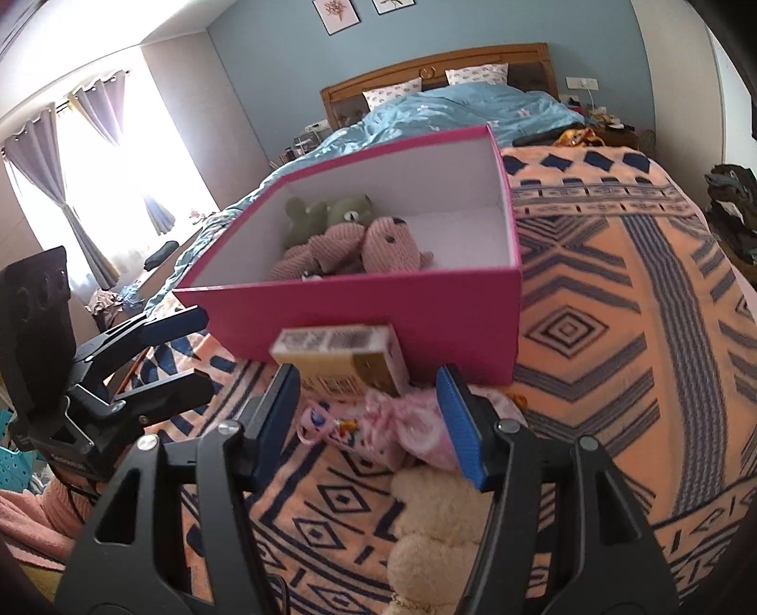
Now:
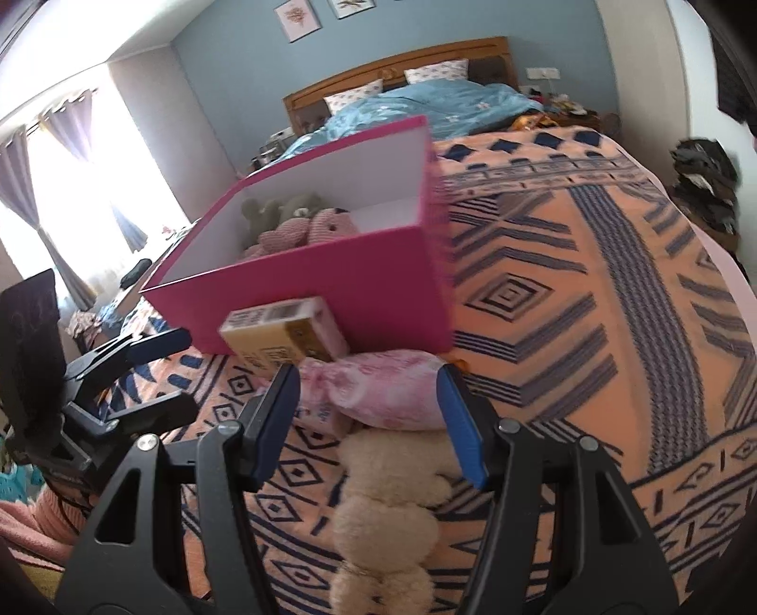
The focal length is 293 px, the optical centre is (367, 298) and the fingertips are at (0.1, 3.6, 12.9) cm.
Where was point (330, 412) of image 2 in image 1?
[391, 447]
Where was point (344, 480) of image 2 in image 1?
[398, 514]
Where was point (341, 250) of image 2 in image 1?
[421, 283]
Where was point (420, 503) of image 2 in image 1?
[475, 541]
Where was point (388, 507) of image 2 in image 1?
[449, 547]
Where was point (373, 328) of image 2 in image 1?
[438, 359]
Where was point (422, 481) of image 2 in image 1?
[481, 521]
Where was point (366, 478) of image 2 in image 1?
[428, 519]
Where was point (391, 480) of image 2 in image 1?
[457, 523]
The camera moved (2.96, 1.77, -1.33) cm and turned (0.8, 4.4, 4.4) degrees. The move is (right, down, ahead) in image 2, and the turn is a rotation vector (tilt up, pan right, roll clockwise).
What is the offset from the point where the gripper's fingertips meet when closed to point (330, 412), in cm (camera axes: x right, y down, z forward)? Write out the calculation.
Match in image 1: (391, 447)
Lens distortion: too large to triangulate
Estimated depth ≈ 16.8 cm
Right of the camera ≈ -2.2 cm
Down from the camera ≈ 6.9 cm
Offset = (right, down, depth) − fingertips = (-2.2, 6.9, 16.8) − (0.1, 3.6, 12.9) = (-2.3, 3.3, 3.9) cm
Between the fingers? no
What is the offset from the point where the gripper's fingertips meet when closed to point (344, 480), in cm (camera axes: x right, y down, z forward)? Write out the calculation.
Match in image 1: (398, 514)
Lens distortion: too large to triangulate
Estimated depth ≈ 15.7 cm
Right of the camera ≈ -1.4 cm
Down from the camera ≈ 11.4 cm
Offset = (right, down, depth) − fingertips = (-1.4, 11.4, 15.7) − (0.1, 3.6, 12.9) = (-1.5, 7.8, 2.8) cm
Between the fingers? no
